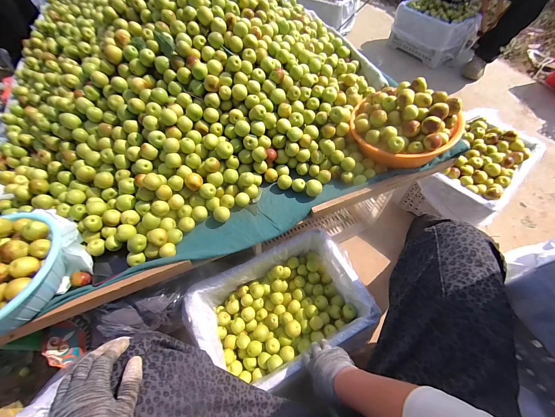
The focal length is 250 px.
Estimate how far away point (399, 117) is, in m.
0.585
